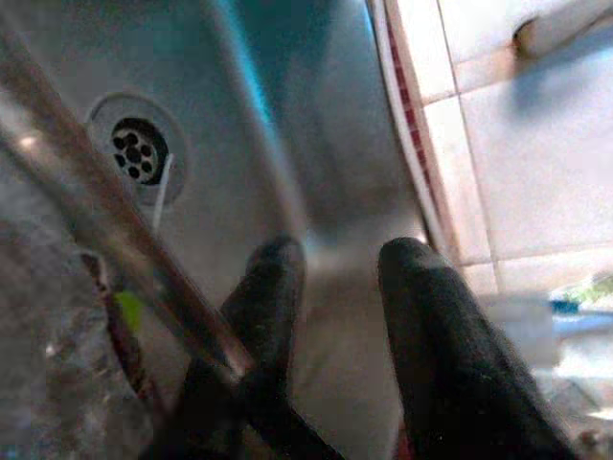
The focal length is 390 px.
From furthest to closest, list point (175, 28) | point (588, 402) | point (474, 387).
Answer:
point (588, 402) > point (175, 28) > point (474, 387)

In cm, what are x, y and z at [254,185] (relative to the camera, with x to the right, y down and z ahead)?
(-5.2, -4.2, 40.1)

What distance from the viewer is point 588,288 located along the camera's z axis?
33.8 cm

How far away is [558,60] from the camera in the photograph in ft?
1.183

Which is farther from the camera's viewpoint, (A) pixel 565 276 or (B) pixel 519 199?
(B) pixel 519 199

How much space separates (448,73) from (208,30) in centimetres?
24.7

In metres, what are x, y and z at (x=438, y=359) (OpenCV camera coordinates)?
(0.021, 0.021, 0.061)

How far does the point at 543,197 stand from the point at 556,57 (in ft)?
0.456

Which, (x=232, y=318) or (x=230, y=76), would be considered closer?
(x=232, y=318)

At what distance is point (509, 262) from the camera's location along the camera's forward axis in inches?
17.63

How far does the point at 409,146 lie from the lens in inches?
14.11

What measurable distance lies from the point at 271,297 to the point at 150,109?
0.287m

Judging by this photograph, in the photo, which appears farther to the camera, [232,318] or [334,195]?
[334,195]

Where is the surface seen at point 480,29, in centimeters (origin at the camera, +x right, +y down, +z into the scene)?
(17.3, -19.4, 37.6)

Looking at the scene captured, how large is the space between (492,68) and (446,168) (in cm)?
11.0

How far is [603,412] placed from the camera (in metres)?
0.393

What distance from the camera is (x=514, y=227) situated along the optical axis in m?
0.432

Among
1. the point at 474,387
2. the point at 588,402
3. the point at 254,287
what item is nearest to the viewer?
the point at 474,387

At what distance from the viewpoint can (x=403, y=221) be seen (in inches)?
14.68

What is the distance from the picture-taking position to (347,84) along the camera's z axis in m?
0.356

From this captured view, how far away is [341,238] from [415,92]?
166 millimetres

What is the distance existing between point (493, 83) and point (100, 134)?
1.202ft

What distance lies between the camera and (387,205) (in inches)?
14.86
